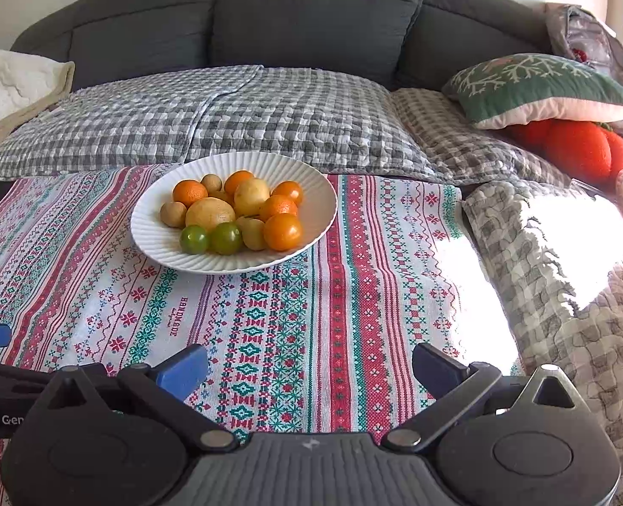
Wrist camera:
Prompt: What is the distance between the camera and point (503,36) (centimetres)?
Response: About 63.1 cm.

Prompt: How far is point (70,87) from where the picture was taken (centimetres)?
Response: About 75.0 cm.

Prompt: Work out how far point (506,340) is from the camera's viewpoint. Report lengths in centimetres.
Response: About 23.5 cm.

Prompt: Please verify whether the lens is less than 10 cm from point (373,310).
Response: No.

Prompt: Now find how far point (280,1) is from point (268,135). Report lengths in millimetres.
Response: About 594 mm.

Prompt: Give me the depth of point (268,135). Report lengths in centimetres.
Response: About 42.9 cm.

